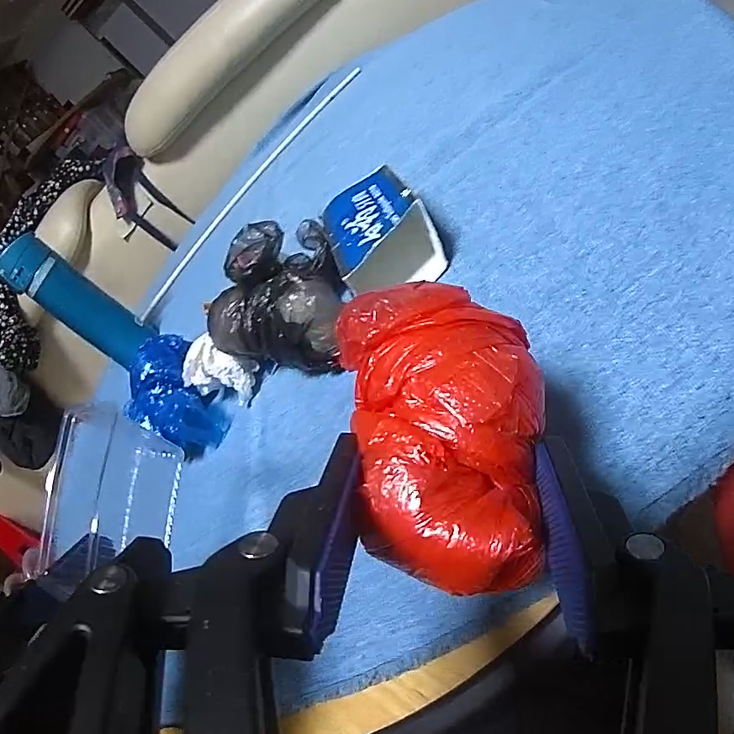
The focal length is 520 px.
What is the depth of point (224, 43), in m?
0.69
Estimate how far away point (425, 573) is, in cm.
9.7
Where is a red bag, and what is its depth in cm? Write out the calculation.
Position in the image: (449, 441)
Endpoints: (358, 451), (543, 426)
Size in pixels = √((543 − 358)² + (451 − 426)²) = 187 px
Physical size ≈ 4.1 cm
Distance from the camera = focal length × physical size ÷ size in pixels = 520 × 4.1 ÷ 187 = 11.4 cm
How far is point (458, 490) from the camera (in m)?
0.10
